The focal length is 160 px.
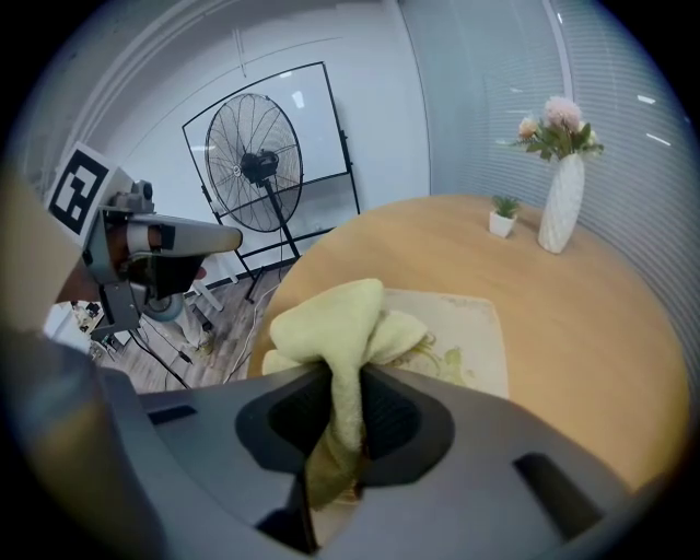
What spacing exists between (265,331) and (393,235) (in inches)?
12.47

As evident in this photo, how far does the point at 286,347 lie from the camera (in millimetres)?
116

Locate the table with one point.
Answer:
[579, 340]

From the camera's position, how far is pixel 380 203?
1.483 m

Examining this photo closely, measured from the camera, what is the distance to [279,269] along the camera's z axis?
1.877m

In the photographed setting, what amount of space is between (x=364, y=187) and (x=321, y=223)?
53.6 cm

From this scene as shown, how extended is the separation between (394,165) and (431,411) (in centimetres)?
165.0

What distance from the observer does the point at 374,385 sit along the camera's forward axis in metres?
0.084

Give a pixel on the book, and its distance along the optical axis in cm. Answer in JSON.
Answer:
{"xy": [467, 329], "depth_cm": 11.8}

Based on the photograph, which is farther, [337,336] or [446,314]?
[446,314]

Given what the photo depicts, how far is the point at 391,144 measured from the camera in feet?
3.763

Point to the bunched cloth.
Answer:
(329,321)

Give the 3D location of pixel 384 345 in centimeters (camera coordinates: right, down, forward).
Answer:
(2.2, 4.4, 10.9)

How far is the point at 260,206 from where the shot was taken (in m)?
0.911

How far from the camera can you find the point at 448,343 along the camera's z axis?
4.47 inches

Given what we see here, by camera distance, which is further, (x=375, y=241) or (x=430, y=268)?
(x=375, y=241)

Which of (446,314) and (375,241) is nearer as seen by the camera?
(446,314)

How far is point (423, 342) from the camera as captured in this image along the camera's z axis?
0.394 feet

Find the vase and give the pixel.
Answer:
[559, 213]

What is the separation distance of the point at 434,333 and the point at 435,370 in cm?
3.1

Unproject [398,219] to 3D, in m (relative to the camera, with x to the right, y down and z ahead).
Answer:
(0.128, -0.172, 0.431)
